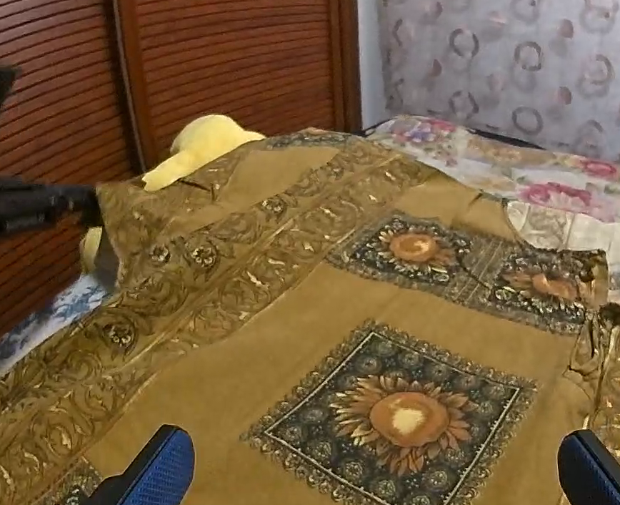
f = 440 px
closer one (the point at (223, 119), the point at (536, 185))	point at (223, 119)
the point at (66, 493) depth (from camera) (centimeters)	15.5
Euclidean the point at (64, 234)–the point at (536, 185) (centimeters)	110.4
